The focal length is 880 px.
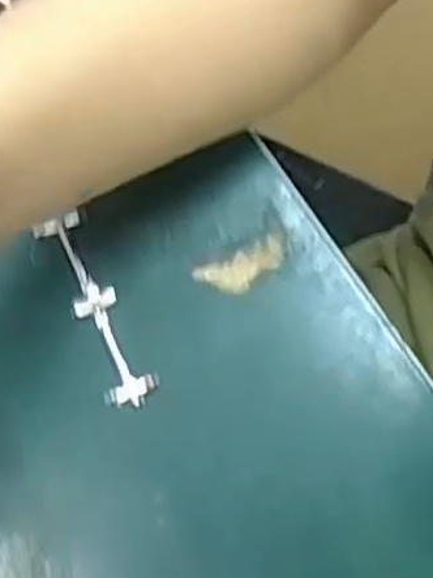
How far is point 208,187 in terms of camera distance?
317 millimetres

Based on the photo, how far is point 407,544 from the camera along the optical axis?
0.915ft

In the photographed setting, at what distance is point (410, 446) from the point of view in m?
0.288

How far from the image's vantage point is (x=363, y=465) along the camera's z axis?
0.285 metres

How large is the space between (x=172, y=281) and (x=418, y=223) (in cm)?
19.8

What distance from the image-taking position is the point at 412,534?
11.03 inches

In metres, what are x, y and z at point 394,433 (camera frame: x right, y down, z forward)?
(0.056, 0.046, 0.289)

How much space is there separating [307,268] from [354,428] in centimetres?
5.7

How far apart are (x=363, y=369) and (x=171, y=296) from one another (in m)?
0.067

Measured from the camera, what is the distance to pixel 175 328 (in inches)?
11.56

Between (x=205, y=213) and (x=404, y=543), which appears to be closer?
(x=404, y=543)

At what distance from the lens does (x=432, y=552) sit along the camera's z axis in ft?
0.915

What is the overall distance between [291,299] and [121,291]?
57 mm

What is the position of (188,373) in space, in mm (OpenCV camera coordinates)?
(-9, 28, 289)

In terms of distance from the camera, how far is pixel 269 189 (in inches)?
12.49

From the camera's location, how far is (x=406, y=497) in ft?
0.930

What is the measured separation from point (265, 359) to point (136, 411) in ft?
0.151

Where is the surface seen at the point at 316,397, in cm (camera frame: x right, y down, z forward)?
(3.2, 3.5, 29.1)

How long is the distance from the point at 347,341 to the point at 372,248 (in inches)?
9.09
